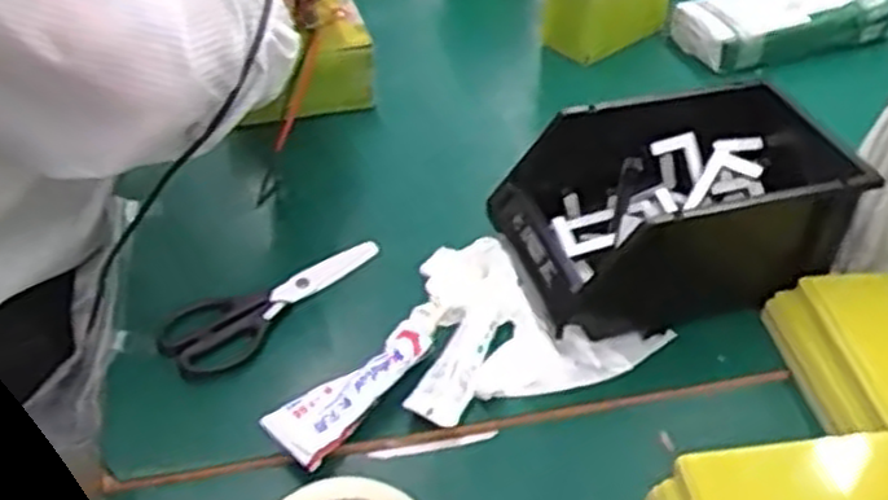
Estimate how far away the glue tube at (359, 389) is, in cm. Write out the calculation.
Opposite edges: (284, 449), (437, 303)
Actual size parallel to the image plane ≈ 15.1 cm
Size in pixels = √((437 - 284)² + (449 - 303)²) = 211 px
Focal length ≈ 900 px
Distance from the camera = focal length × actual size / size in pixels = 900 × 15.1 / 211 = 64.4 cm
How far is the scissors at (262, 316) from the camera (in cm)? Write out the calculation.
Opposite edges: (157, 337), (376, 255)
Actual size parallel to the image plane ≈ 18.6 cm
Size in pixels = √((376 - 157)² + (337 - 255)²) = 234 px
Distance from the camera = focal length × actual size / size in pixels = 900 × 18.6 / 234 = 71.5 cm
